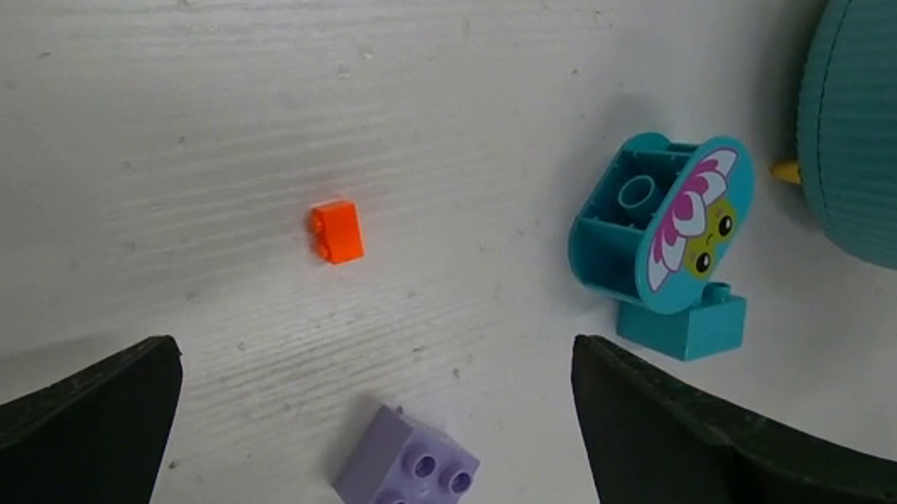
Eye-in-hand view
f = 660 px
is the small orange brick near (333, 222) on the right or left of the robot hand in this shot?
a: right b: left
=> b
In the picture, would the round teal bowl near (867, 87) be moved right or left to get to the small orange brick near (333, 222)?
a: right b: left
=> b
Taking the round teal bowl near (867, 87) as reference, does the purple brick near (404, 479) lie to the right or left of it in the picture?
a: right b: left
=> b
